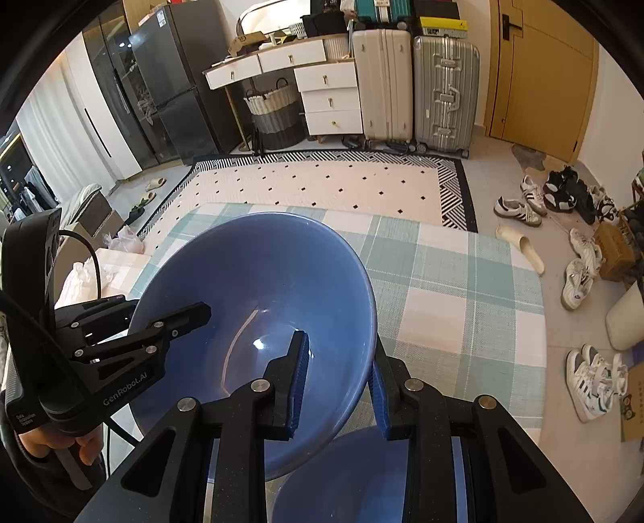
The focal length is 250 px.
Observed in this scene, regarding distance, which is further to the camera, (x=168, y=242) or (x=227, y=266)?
(x=168, y=242)

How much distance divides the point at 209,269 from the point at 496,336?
12.95 inches

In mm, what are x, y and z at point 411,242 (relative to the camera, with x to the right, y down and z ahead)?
(121, -53, 362)

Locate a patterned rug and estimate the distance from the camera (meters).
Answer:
(322, 181), 1.331 meters

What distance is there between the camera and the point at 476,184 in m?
1.172

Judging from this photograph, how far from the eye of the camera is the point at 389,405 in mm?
73

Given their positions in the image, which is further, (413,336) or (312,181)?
(312,181)

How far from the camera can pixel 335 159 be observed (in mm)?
1449

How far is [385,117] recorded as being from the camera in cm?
127.5

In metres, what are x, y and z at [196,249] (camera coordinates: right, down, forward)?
(-0.105, -0.021, 0.167)

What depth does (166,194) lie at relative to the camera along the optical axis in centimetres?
169.1

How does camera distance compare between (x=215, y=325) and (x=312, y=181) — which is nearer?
(x=215, y=325)

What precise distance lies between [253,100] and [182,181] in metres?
0.947

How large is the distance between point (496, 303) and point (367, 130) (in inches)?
58.80

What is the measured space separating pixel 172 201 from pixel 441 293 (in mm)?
2019

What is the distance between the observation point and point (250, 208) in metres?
0.483

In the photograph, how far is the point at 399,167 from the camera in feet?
4.313

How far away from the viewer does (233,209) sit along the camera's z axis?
48.9 centimetres
